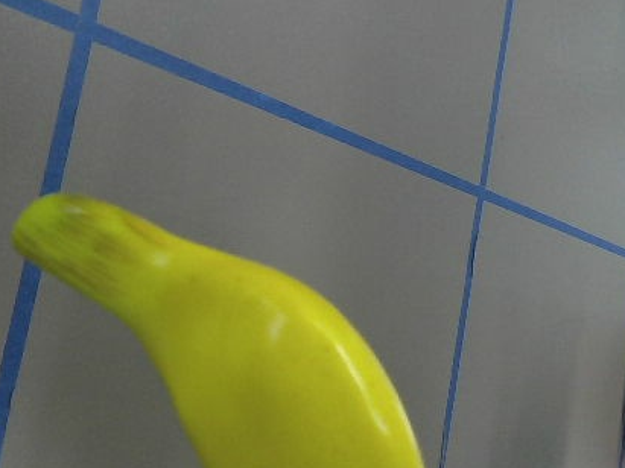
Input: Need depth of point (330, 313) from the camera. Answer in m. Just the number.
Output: 0.138
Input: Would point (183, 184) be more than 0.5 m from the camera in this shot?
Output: nope
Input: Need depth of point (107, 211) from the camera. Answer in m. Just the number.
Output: 0.161
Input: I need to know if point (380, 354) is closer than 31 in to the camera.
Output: yep
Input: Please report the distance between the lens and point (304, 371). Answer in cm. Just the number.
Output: 12.8
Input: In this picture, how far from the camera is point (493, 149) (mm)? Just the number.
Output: 645
